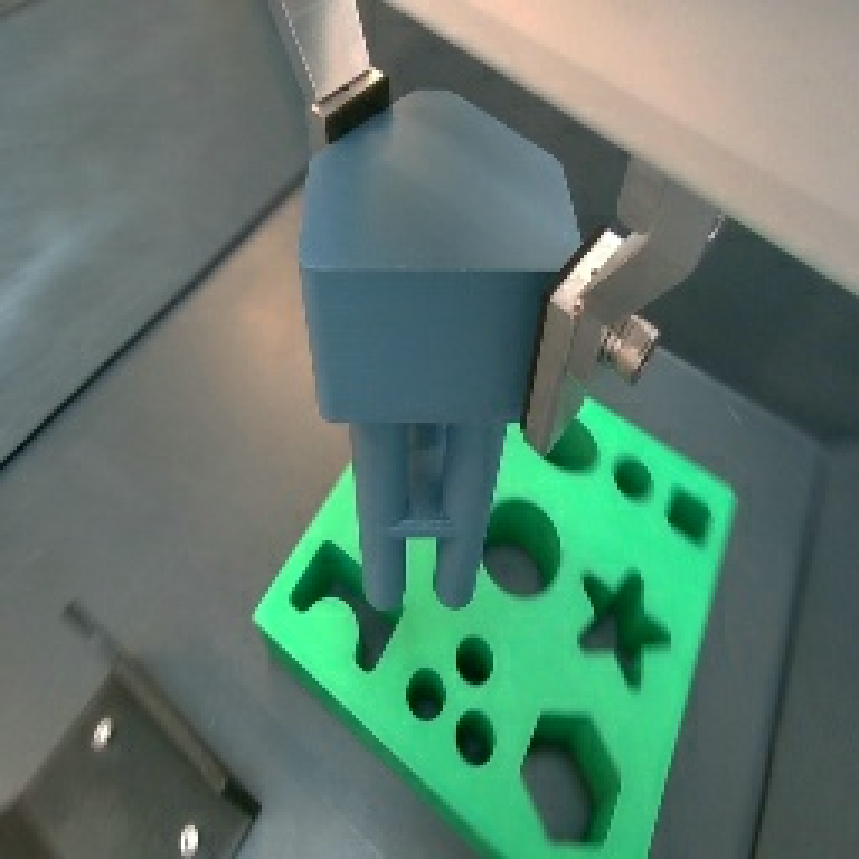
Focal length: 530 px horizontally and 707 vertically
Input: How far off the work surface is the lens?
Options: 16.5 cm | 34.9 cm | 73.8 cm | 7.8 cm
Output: 34.9 cm
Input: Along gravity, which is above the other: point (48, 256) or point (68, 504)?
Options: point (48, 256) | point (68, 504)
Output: point (48, 256)
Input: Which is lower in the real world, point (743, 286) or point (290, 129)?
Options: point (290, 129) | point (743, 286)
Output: point (290, 129)
